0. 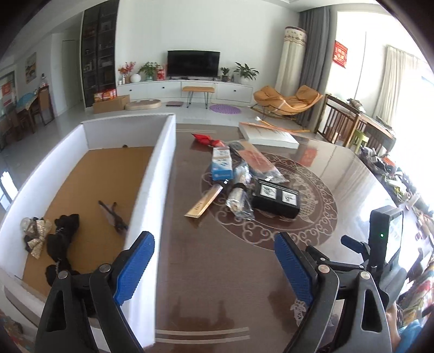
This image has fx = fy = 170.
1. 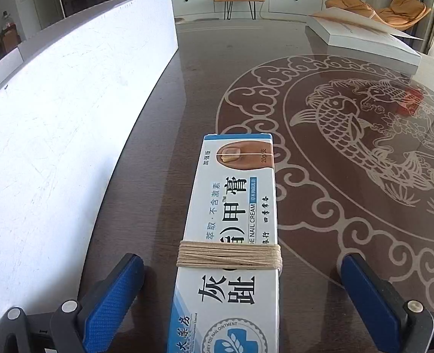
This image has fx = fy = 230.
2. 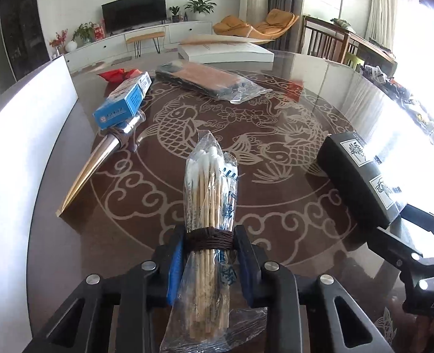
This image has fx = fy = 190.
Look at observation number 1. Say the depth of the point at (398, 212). 12.1 centimetres
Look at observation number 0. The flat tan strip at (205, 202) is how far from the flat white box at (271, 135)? 41.1 centimetres
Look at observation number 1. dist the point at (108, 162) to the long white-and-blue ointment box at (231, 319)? 13.1 centimetres
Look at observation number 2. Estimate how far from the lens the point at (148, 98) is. 24.8 centimetres
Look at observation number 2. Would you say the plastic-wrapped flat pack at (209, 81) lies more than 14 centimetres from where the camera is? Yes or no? yes
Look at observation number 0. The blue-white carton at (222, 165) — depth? 35.1 centimetres
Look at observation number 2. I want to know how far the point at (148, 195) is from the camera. 15.0 centimetres
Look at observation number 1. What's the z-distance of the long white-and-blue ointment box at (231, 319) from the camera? 7.5 centimetres
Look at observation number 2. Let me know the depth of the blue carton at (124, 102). 15.6 centimetres
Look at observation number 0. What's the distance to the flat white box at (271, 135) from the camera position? 56.6 centimetres
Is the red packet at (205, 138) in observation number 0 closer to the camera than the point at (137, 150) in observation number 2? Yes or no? no
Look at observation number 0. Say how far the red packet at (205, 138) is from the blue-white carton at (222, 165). 17.3 centimetres
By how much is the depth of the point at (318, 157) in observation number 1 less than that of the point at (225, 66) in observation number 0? 220.1 centimetres
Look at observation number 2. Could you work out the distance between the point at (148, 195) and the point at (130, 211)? 2.1 centimetres
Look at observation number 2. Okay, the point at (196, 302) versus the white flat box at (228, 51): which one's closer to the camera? the point at (196, 302)
